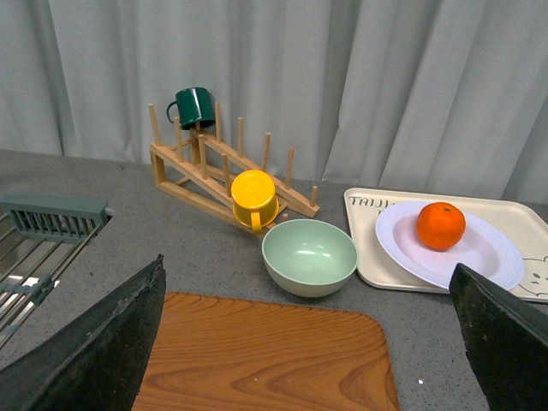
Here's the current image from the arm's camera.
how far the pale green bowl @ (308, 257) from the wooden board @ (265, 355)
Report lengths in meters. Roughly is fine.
Approx. 0.18 meters

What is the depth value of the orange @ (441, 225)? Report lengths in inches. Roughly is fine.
Approx. 21 inches

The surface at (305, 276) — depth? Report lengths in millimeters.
Approx. 508 millimeters

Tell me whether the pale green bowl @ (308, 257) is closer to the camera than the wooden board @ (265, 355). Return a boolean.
False

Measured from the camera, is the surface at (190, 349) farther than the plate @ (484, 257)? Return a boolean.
False

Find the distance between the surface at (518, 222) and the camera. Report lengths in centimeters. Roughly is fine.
Approx. 68 centimeters

